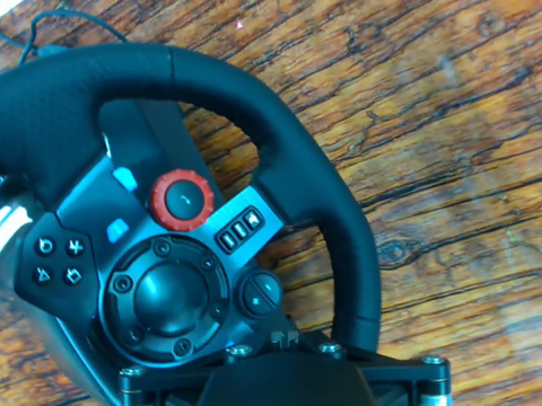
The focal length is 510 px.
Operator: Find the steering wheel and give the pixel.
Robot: (307, 147)
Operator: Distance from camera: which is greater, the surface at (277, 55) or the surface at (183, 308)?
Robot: surface at (277, 55)
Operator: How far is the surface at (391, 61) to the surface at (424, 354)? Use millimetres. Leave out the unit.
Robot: 249
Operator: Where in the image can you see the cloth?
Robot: not in frame
